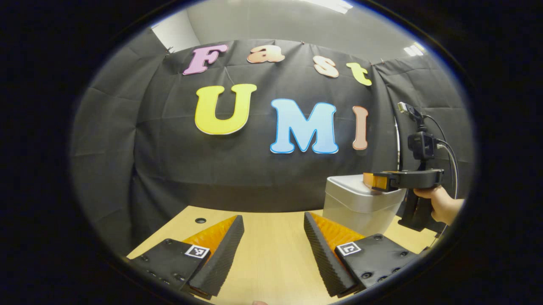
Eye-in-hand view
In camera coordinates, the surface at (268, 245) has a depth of 15 inches.
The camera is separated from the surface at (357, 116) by 24 inches.
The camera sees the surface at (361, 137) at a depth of 25 inches.
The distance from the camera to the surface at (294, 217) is 24 inches.
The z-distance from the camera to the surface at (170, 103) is 22 inches.
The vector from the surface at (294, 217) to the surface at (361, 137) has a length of 24 inches.
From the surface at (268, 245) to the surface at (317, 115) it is 27 inches.
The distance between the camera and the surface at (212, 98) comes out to 23 inches.
